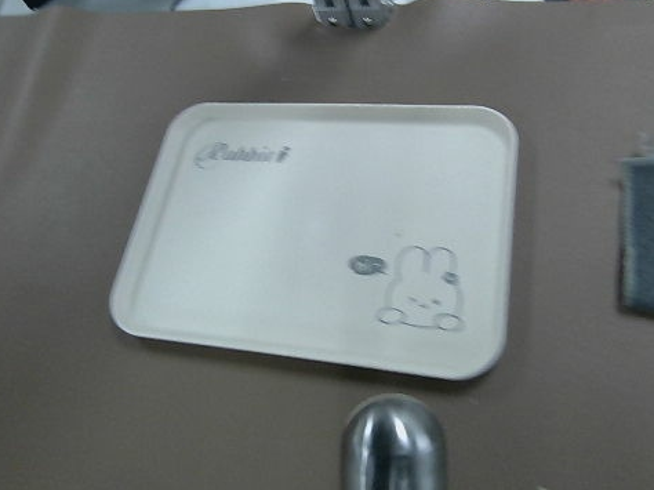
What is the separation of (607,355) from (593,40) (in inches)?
10.54

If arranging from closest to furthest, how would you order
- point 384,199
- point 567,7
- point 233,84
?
1. point 384,199
2. point 567,7
3. point 233,84

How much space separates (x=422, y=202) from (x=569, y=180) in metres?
0.11

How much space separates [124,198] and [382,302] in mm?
263

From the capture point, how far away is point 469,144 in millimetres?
508

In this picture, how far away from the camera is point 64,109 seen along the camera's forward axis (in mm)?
651

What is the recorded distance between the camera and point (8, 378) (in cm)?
52.4

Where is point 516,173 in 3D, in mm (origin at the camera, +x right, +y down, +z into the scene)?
(146, -55, 488)

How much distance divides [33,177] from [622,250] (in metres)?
0.53

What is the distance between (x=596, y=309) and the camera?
428mm

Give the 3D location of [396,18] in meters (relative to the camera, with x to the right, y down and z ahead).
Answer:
(0.064, -0.210, 0.583)

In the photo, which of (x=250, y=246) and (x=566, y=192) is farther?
(x=250, y=246)

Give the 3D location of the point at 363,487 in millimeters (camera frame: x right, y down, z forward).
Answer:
(7, 48, 128)

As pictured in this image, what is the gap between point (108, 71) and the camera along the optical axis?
25.95 inches

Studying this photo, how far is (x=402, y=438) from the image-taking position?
129mm

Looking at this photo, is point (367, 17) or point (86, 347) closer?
point (86, 347)

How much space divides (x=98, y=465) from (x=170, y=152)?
0.27 meters

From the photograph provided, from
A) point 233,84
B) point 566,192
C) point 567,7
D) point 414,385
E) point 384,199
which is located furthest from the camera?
point 233,84

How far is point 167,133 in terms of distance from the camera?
0.59 m

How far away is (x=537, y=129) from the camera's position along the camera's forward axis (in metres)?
0.50

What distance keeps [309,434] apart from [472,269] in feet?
0.54

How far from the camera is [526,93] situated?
517mm

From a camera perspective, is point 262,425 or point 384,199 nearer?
point 262,425
